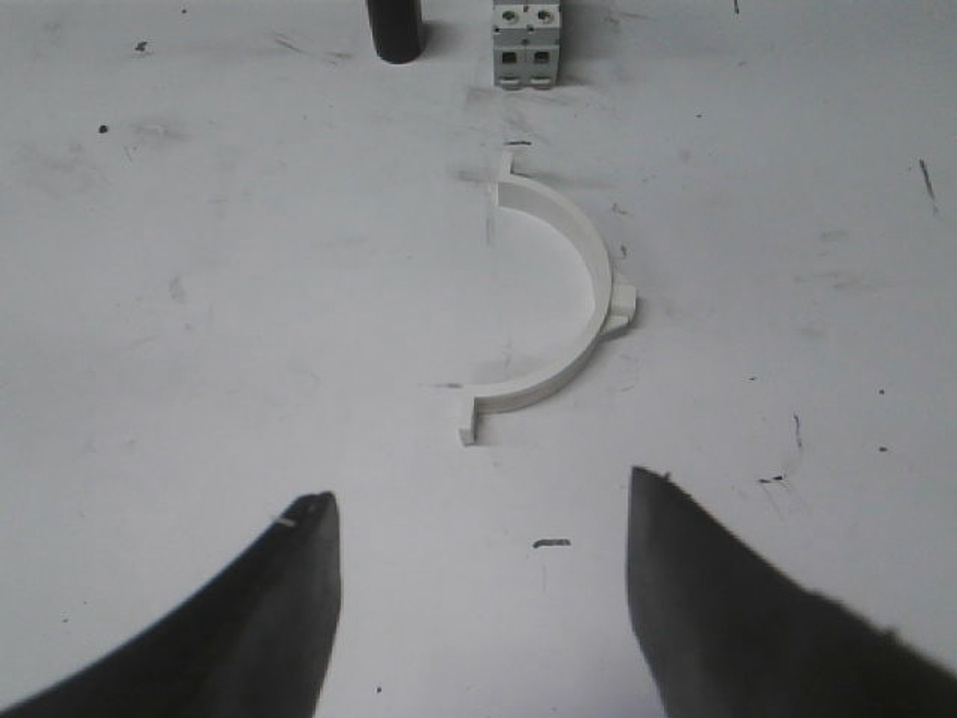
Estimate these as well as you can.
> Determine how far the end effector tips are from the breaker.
333 mm
